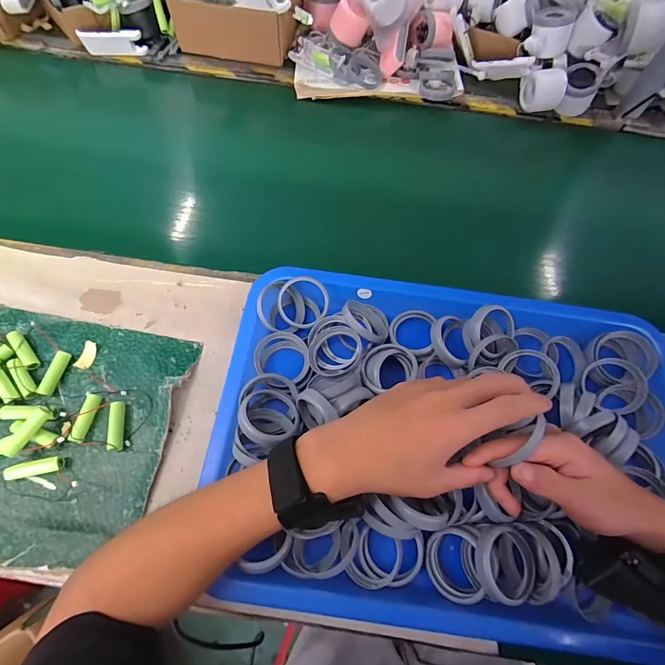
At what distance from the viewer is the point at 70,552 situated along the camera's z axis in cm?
34.7

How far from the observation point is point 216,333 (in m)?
0.45

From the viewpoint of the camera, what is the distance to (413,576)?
0.33 metres

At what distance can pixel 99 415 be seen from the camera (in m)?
0.40

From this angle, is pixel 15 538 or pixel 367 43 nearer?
pixel 15 538

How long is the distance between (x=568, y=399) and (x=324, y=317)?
0.26m

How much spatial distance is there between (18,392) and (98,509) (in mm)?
157

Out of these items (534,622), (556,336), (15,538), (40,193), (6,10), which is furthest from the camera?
(40,193)

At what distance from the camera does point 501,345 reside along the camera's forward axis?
430mm

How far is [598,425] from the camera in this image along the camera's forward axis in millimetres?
368

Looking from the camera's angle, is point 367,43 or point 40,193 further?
point 40,193

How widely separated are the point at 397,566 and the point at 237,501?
0.15 metres

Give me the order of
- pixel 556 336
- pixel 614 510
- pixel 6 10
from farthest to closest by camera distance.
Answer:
pixel 6 10 > pixel 556 336 > pixel 614 510

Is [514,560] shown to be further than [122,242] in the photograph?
No

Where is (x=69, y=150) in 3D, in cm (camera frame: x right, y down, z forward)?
(-66.0, -45.7, 94.3)

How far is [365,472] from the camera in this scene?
0.25 m

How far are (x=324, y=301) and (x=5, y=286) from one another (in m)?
0.40

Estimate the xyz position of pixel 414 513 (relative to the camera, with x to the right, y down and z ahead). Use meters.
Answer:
(0.070, 0.155, 0.322)

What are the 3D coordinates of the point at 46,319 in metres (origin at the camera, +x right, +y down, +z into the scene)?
(-0.336, -0.015, 0.442)

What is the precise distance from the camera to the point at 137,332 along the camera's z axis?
1.453 feet

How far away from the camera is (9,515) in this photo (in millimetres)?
359

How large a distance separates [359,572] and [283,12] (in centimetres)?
79.3
